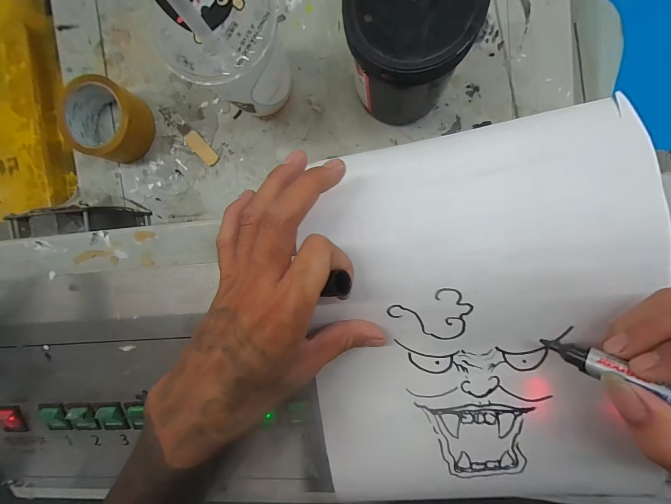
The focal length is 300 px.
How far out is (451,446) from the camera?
0.749ft

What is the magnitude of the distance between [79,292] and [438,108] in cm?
42.8

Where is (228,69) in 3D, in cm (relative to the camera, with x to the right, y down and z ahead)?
(-9.5, -16.2, 26.5)

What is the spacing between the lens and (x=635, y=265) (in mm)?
201

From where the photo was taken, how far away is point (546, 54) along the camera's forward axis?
1.175 feet

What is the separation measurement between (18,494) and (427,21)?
2.060ft

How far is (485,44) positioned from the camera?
0.365 metres

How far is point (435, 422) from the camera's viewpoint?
0.754 feet

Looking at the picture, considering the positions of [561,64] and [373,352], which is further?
[561,64]

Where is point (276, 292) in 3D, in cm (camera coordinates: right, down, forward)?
(-3.4, 2.3, 17.0)

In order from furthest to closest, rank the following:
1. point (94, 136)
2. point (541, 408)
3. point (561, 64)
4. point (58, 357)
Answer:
point (94, 136), point (561, 64), point (58, 357), point (541, 408)

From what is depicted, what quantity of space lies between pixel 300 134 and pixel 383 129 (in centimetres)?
11.0

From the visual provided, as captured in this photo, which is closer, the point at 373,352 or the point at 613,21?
the point at 373,352

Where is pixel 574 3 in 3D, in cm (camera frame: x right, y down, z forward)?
(37.7, -39.2, 47.1)

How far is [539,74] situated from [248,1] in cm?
33.6

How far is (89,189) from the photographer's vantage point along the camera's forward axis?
444mm

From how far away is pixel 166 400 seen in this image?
18.0 cm

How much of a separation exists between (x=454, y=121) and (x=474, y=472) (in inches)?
14.48

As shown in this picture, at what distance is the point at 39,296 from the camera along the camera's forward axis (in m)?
0.307

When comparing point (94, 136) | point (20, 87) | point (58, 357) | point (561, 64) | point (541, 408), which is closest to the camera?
point (541, 408)

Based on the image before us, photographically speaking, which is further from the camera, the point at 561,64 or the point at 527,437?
the point at 561,64

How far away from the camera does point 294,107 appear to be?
400 mm

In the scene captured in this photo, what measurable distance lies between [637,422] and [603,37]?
0.586 meters
